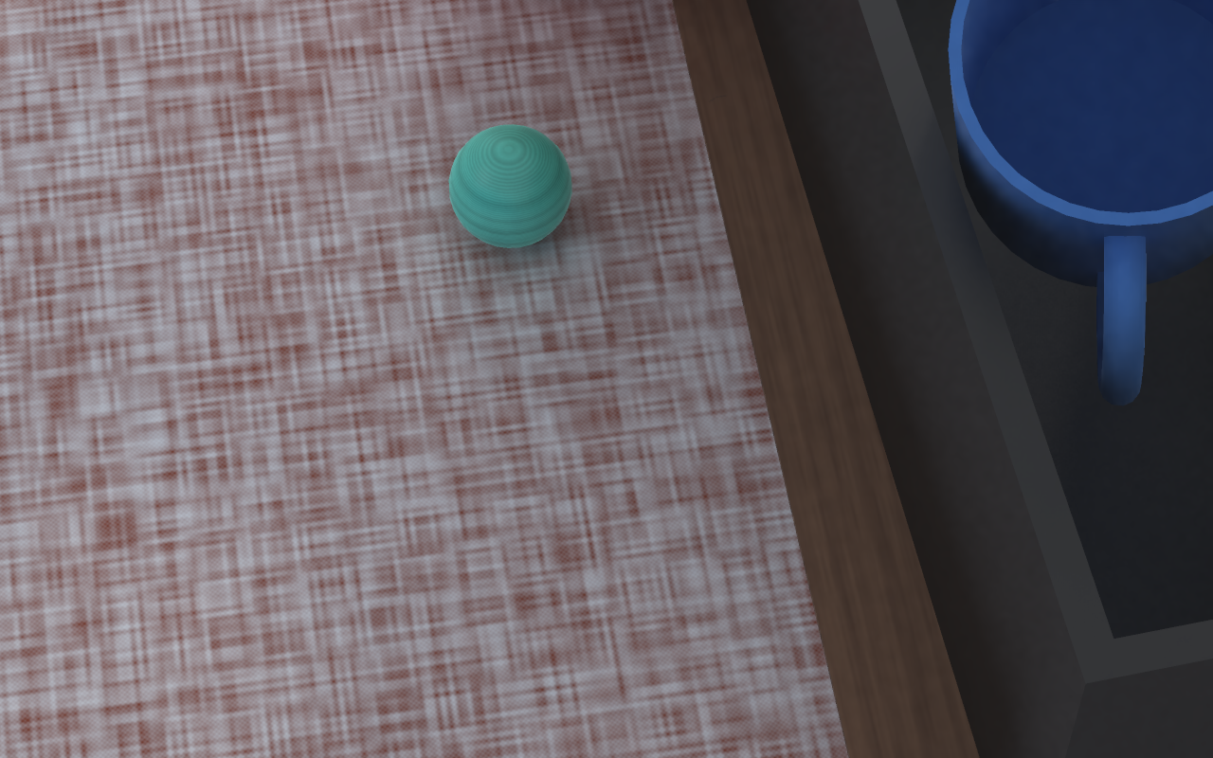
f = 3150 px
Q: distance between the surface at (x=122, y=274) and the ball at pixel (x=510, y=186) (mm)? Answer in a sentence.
Measured point to point, the surface at (x=122, y=274) and the ball at pixel (x=510, y=186) are 115 mm apart.
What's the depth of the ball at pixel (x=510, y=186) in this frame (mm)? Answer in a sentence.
The camera sees the ball at pixel (x=510, y=186) at a depth of 865 mm.
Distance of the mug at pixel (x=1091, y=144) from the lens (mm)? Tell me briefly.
The depth of the mug at pixel (x=1091, y=144) is 837 mm.
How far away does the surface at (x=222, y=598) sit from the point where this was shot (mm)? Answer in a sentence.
As far as I can tell, the surface at (x=222, y=598) is 832 mm from the camera.
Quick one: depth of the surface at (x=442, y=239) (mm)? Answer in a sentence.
Along the camera's viewing axis, the surface at (x=442, y=239) is 894 mm out.
